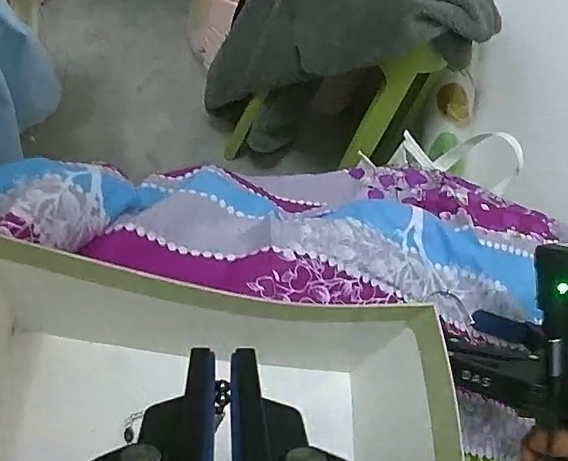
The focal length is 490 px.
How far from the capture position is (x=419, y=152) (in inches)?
29.59

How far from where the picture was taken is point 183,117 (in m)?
1.02

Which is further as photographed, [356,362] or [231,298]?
[356,362]

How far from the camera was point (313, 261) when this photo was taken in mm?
345

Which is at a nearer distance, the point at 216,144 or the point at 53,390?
the point at 53,390

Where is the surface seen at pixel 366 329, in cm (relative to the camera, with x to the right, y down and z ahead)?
(4.6, 5.4, 26.3)

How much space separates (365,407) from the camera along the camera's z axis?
11.77 inches

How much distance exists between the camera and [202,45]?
3.623 feet

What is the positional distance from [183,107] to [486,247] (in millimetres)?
784

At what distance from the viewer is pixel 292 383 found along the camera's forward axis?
311mm

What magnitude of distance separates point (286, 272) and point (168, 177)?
0.540 ft

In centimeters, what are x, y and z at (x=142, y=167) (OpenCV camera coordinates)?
(-26.8, -12.1, 90.1)

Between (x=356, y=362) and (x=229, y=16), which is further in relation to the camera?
(x=229, y=16)

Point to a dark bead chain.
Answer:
(223,398)

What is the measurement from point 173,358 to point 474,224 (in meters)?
0.34

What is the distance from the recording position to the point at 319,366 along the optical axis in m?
0.32

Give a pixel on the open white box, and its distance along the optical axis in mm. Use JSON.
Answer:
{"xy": [445, 373], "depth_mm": 235}

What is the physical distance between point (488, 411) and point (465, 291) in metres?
0.11

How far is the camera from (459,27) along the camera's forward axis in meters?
0.62
